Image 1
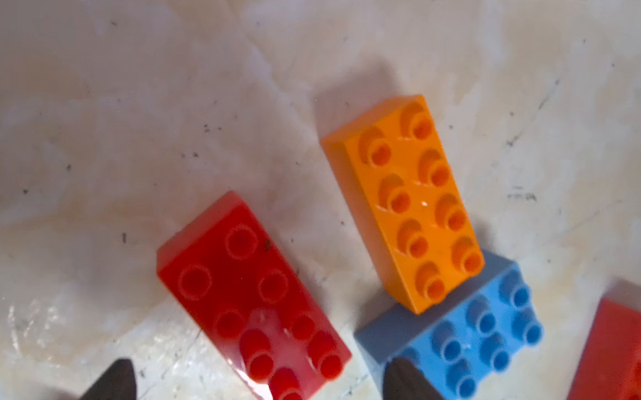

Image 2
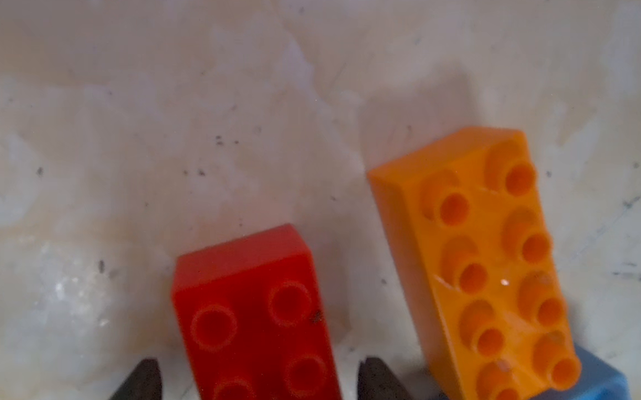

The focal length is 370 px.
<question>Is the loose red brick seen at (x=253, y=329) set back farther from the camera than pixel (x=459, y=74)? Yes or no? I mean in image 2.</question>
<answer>no</answer>
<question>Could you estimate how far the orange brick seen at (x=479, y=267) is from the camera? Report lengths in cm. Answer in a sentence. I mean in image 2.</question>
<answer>The orange brick seen at (x=479, y=267) appears at a camera distance of 9.5 cm.</answer>
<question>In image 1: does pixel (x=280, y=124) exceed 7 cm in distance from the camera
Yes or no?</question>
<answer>yes</answer>
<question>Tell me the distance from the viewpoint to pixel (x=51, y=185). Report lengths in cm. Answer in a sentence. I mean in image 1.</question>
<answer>The distance from the camera to pixel (x=51, y=185) is 10.0 cm.</answer>
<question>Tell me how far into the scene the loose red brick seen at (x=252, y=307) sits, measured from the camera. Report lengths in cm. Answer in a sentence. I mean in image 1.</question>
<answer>In camera coordinates, the loose red brick seen at (x=252, y=307) has a depth of 11.3 cm.</answer>
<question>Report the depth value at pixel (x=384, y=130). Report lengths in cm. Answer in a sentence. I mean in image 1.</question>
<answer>The distance between the lens and pixel (x=384, y=130) is 12.2 cm.</answer>
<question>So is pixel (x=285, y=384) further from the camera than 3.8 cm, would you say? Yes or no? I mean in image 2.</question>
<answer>yes</answer>
